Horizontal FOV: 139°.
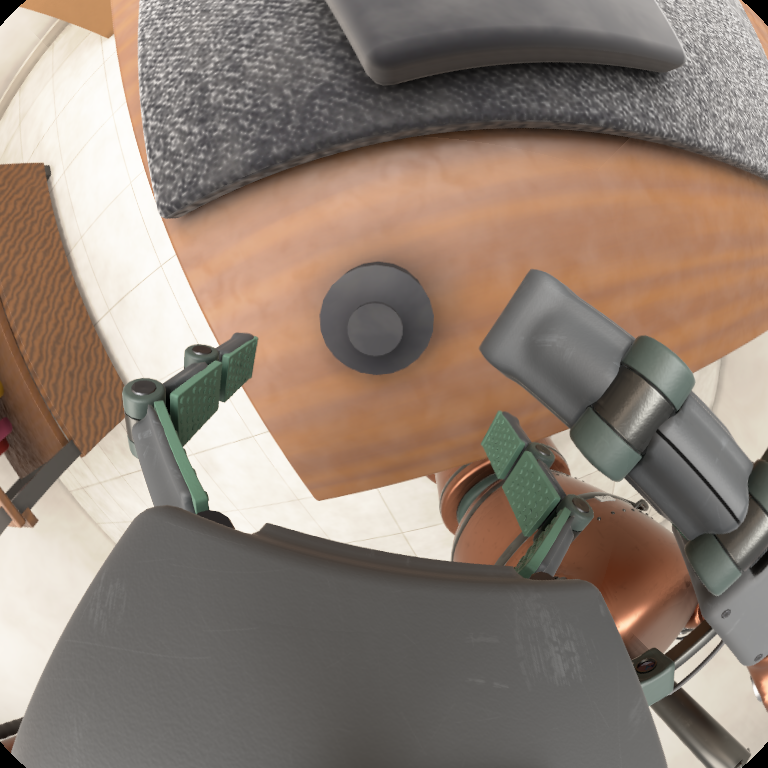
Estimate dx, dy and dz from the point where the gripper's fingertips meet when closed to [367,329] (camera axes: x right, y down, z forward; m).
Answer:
(-0.008, -0.045, 0.054)

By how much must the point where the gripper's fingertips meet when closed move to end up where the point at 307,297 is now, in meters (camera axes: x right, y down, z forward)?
(-0.064, -0.082, 0.099)

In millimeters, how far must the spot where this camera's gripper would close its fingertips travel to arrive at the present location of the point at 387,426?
162

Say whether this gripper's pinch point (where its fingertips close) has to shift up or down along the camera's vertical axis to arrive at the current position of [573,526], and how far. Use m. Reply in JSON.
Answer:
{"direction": "down", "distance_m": 0.051}

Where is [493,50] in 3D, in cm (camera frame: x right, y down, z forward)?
(7.1, -21.7, 11.4)

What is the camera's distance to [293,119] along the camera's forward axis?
0.17 meters

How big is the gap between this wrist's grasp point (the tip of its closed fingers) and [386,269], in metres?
0.10

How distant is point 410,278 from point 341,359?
85mm

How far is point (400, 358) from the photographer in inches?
9.92

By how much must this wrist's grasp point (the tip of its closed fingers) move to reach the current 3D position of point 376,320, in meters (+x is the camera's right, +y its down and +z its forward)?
(-0.001, -0.050, 0.051)

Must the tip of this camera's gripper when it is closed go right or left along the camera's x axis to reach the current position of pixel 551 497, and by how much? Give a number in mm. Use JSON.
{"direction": "right", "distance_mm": 71}

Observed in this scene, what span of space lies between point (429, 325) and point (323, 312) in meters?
0.08

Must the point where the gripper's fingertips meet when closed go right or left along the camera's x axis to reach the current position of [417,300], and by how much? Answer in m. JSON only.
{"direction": "right", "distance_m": 0.029}

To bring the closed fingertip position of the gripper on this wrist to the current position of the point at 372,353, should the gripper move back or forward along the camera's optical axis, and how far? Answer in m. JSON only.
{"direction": "forward", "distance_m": 0.063}

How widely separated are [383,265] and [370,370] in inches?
3.36

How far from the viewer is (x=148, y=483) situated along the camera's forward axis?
0.07 meters

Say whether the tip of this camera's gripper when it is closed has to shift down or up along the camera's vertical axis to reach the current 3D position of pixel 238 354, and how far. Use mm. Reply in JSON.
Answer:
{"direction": "up", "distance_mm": 19}

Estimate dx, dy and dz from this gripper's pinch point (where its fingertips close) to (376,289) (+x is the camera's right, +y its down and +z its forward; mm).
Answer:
(-2, -74, 53)

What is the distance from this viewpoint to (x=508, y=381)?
11.84 inches

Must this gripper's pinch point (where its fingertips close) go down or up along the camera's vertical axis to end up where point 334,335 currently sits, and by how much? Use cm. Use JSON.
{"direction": "up", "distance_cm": 4.4}
